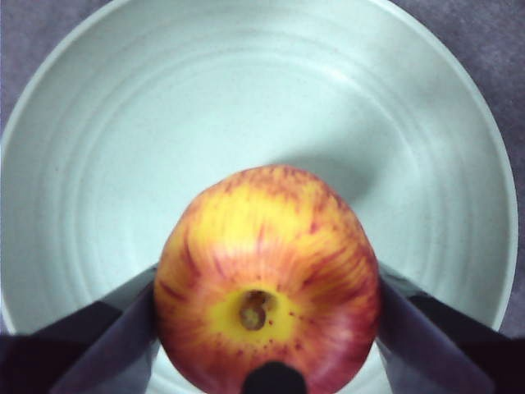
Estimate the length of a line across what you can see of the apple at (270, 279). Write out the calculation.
True size ≈ 6.0 cm
Edge pixels: (155, 279), (378, 279)
Apparent size = 378 − 155 = 223 px
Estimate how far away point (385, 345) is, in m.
0.111
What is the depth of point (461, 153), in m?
0.148
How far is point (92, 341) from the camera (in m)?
0.079
